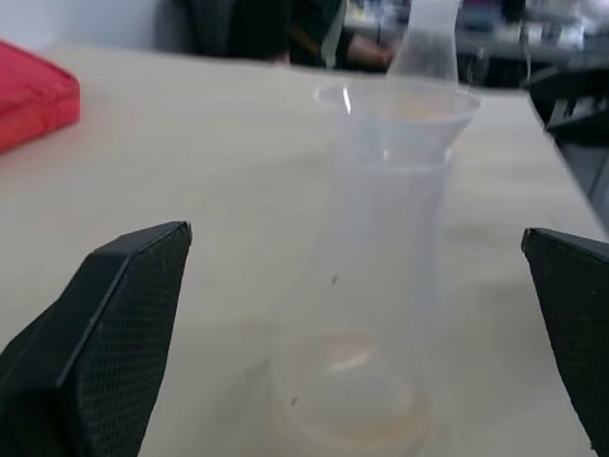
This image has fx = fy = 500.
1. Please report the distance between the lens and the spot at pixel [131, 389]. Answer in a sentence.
The spot at pixel [131, 389] appears at a camera distance of 7.2 cm.
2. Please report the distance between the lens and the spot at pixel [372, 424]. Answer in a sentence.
The spot at pixel [372, 424] appears at a camera distance of 21.0 cm.
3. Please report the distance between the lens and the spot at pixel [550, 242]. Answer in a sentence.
The spot at pixel [550, 242] appears at a camera distance of 9.2 cm.
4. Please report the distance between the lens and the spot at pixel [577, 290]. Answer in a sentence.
The spot at pixel [577, 290] appears at a camera distance of 8.0 cm.
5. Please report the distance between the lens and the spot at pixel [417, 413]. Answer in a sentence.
The spot at pixel [417, 413] appears at a camera distance of 21.7 cm.
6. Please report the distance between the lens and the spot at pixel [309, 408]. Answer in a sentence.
The spot at pixel [309, 408] appears at a camera distance of 21.3 cm.
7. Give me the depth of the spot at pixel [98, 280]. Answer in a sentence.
The spot at pixel [98, 280] appears at a camera distance of 7.0 cm.
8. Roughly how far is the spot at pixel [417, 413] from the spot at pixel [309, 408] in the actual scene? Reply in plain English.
Straight-line distance, the spot at pixel [417, 413] to the spot at pixel [309, 408]: 4.7 cm.
